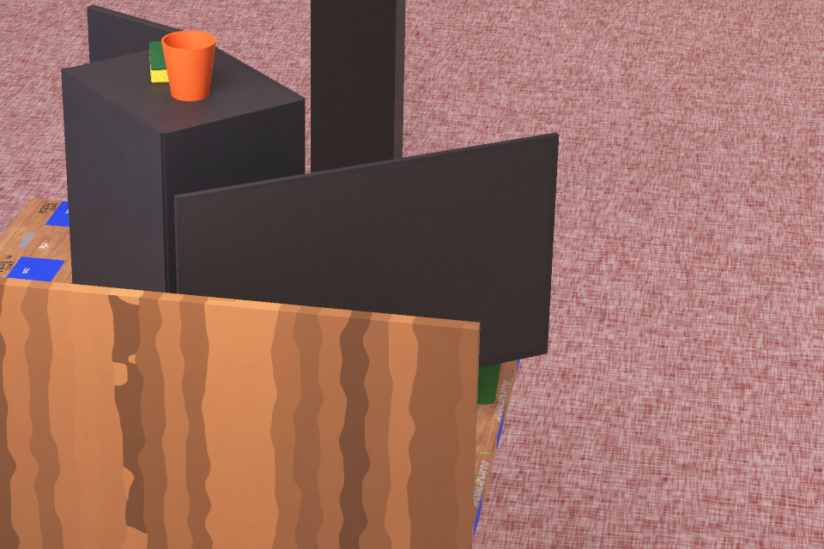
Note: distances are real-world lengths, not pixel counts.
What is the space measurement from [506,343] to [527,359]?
1.665 m

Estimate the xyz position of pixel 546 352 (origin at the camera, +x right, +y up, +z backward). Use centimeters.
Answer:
(19.4, -11.2, -325.3)

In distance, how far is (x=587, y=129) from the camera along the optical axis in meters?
6.029

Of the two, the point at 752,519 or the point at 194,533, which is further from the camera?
the point at 752,519

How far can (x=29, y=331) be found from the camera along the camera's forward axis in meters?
2.874

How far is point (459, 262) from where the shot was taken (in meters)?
3.121

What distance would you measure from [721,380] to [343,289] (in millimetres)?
1916

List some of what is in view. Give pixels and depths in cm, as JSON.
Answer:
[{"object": "cup", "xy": [189, 63], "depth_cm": 308.4}]

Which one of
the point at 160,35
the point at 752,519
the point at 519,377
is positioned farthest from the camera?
the point at 519,377

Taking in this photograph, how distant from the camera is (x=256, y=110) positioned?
309.2cm

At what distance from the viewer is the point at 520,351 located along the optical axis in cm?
323.2

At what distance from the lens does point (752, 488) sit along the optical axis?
4421mm

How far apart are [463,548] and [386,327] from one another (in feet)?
1.078

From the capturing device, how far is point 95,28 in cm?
345.5

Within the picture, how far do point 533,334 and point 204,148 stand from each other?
1.798 feet

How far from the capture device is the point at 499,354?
10.561 ft

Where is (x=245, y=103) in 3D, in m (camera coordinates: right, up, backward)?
(-0.230, 0.236, -3.114)

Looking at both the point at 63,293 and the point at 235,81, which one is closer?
the point at 63,293
